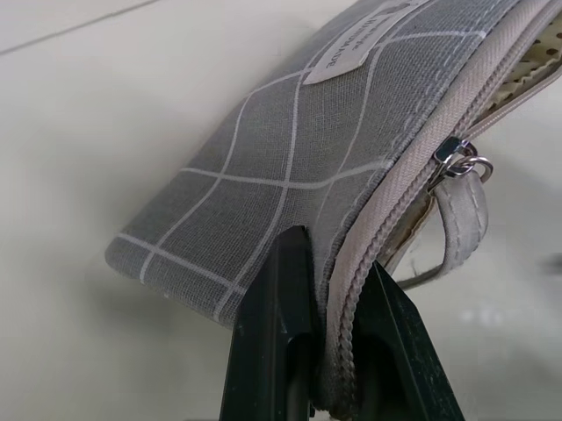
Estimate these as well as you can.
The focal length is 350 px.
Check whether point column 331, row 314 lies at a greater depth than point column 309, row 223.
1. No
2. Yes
1
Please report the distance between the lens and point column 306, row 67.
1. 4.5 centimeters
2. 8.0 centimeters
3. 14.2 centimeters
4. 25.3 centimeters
3
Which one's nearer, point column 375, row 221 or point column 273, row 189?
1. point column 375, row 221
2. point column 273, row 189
1
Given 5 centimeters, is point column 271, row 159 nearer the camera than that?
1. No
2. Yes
1
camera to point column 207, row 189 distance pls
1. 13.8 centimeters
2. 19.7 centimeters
1
